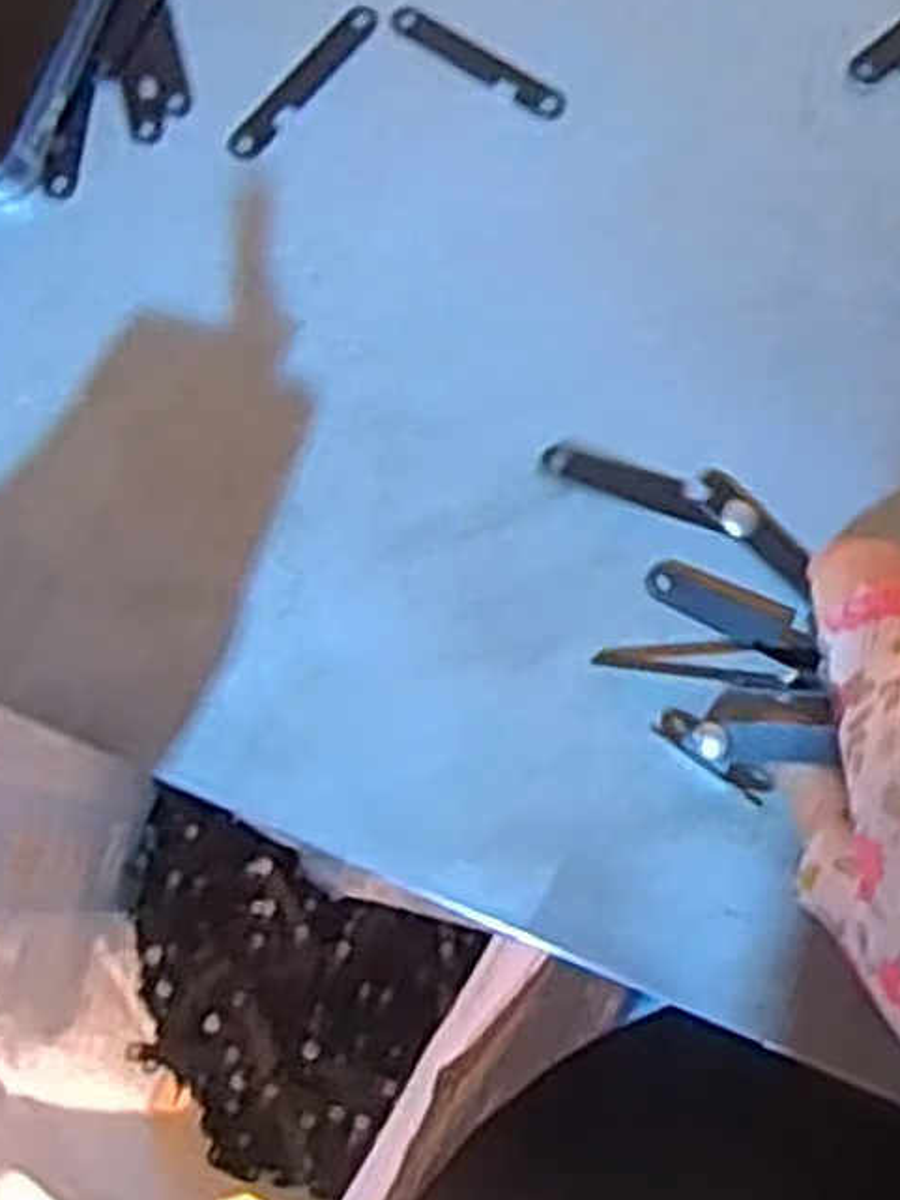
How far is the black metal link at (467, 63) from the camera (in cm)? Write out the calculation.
Endpoints: (393, 13), (563, 114)
Physical span ≈ 5.0 cm
Span in the image = √((563 - 393)² + (114 - 13)²) = 198 px
Focal length ≈ 1450 px
Depth = focal length · physical span / span in the image = 1450 · 5.0 / 198 = 36.6 cm
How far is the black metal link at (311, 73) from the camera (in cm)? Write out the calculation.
Endpoints: (372, 9), (233, 157)
Physical span ≈ 5.2 cm
Span in the image = √((372 - 233)² + (157 - 9)²) = 203 px
Depth = focal length · physical span / span in the image = 1450 · 5.2 / 203 = 37.1 cm
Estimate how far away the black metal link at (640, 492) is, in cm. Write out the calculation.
Endpoints: (540, 456), (714, 516)
Physical span ≈ 4.3 cm
Span in the image = √((714 - 540)² + (516 - 456)²) = 184 px
Depth = focal length · physical span / span in the image = 1450 · 4.3 / 184 = 33.9 cm
